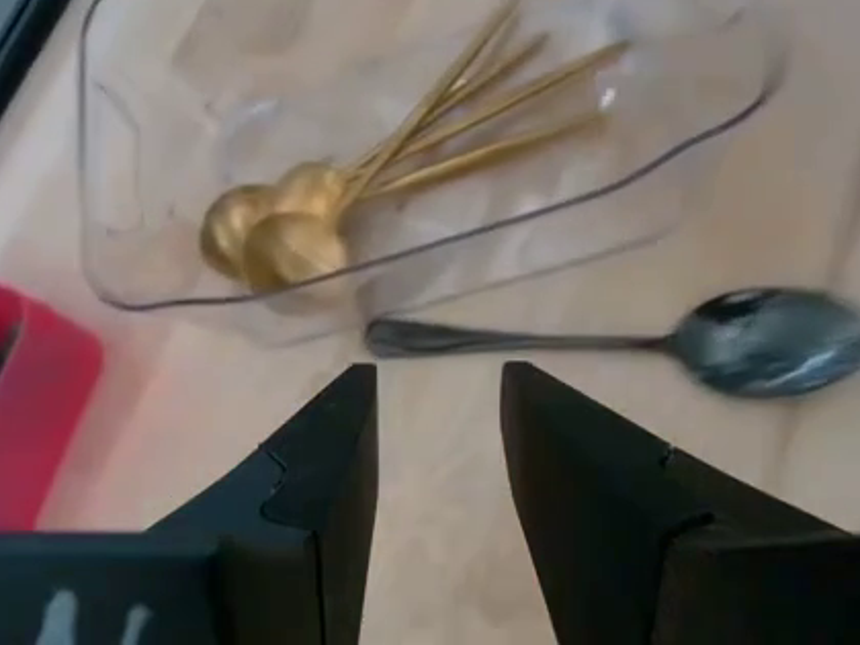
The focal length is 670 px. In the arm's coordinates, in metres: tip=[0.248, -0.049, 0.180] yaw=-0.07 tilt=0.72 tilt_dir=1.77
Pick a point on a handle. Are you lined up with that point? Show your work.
Handle: at (398, 338)
Where the gripper would land if lowered straight down: (501, 470)
Offset right in the image ≈ -0.045 m
Offset up in the image ≈ 0.061 m
Image right, in the arm's axes = (cos(yaw), sin(yaw)) = (cos(-0.07), sin(-0.07)) = (0.998, -0.070)
Image up, in the arm's axes = (-sin(yaw), cos(yaw)) = (0.070, 0.998)
Move = offset right × image right + offset up × image up = -0.045 × (0.998, -0.070) + 0.061 × (0.070, 0.998) = (-0.041, 0.064) m
New position = tip + move = (0.248, -0.049) + (-0.041, 0.064) = (0.207, 0.015) m
Length of the move = √((-0.041)² + 0.064²) = 0.076 m
Lined up (within 0.02 m)? 0.076 ≥ 0.02, so no
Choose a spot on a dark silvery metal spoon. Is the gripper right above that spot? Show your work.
Dark silvery metal spoon: at (766, 345)
Where the gripper would land if lowered straight down: (501, 470)
Offset right in the image ≈ 0.106 m
Offset up in the image ≈ 0.044 m
Image right, in the arm's axes = (cos(yaw), sin(yaw)) = (cos(-0.07), sin(-0.07)) = (0.998, -0.070)
Image up, in the arm's axes = (-sin(yaw), cos(yaw)) = (0.070, 0.998)
Move = offset right × image right + offset up × image up = 0.106 × (0.998, -0.070) + 0.044 × (0.070, 0.998) = (0.109, 0.036) m
New position = tip + move = (0.248, -0.049) + (0.109, 0.036) = (0.357, -0.013) m
Length of the move = √(0.109² + 0.036²) = 0.115 m
Lined up (within 0.02 m)? 0.115 ≥ 0.02, so no
